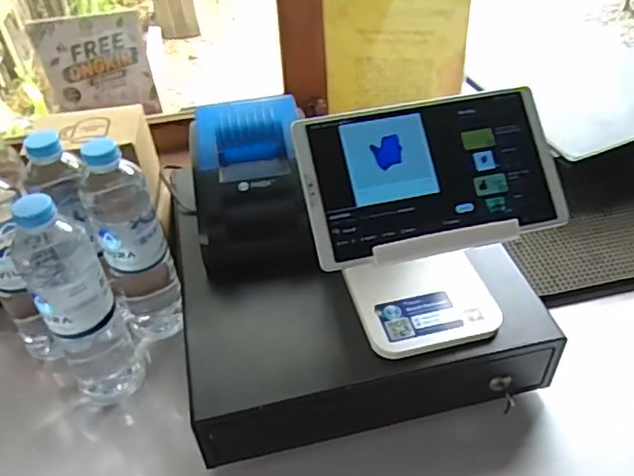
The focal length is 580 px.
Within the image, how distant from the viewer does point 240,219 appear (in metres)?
0.56

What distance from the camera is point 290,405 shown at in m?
0.48

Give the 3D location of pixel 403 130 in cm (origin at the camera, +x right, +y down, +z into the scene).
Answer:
(7.1, -8.8, 47.1)

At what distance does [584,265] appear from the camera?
70.9 cm

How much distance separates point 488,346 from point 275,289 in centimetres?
21.0

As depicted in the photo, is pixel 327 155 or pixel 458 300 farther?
pixel 458 300

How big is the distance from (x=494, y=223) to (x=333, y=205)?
0.13 metres

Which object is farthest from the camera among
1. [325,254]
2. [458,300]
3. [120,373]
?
[120,373]

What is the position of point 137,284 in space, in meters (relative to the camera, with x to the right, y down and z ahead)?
(-0.196, 0.051, 0.633)

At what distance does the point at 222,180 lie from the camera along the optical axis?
0.58 metres

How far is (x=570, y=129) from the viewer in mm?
773

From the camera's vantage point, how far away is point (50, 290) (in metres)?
0.49

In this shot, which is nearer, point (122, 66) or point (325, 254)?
point (325, 254)

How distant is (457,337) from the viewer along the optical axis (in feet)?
1.65

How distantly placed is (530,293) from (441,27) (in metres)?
0.28

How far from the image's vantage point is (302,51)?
791 mm

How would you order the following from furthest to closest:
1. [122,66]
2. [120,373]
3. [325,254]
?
[122,66], [120,373], [325,254]

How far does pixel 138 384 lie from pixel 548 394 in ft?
1.36

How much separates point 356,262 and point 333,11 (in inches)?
11.31

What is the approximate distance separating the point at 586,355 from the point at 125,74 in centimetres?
71.4

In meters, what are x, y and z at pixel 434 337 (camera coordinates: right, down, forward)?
(0.102, 0.086, 0.501)

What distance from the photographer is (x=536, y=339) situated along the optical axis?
512 millimetres

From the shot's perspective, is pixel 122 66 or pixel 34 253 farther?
pixel 122 66
